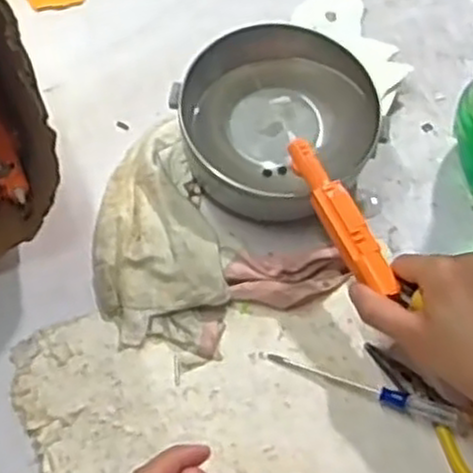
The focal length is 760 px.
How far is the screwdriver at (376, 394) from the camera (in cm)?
48.0
